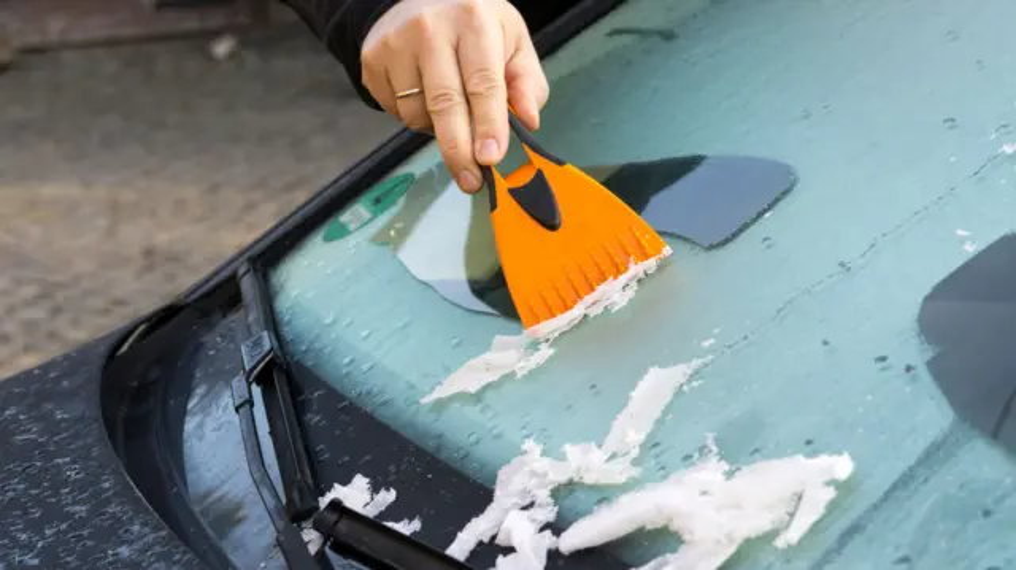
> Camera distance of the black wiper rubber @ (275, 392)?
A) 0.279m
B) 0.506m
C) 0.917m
C) 0.917m
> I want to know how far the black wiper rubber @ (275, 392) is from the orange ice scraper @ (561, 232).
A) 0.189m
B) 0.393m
A) 0.189m
